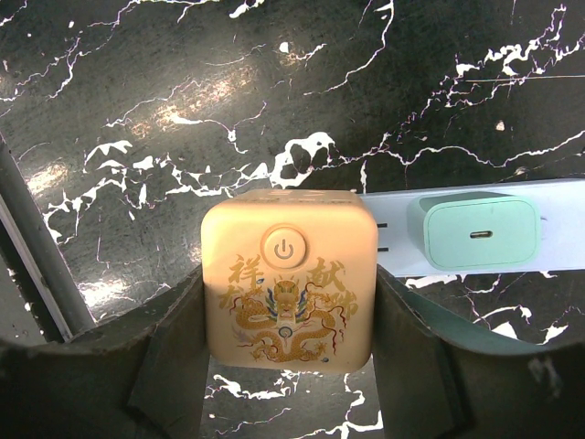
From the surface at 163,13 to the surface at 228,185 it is 11 centimetres.
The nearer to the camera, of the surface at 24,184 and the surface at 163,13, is the surface at 163,13.
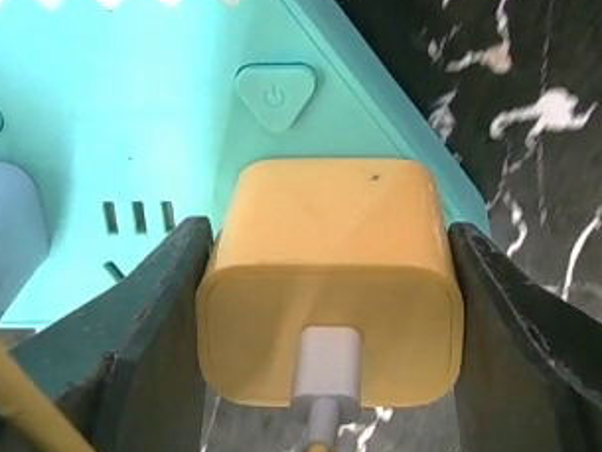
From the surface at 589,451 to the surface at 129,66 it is 12 centimetres.
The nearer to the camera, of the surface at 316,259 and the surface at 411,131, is the surface at 316,259.
